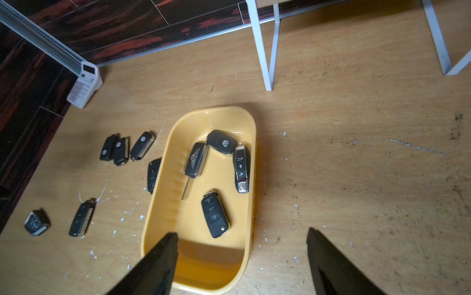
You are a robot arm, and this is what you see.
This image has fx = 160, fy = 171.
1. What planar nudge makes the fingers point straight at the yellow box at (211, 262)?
Pointing the fingers straight at the yellow box calls for a shift of 44 millimeters to the left and 182 millimeters down.
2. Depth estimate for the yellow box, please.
The depth of the yellow box is 261 millimeters.
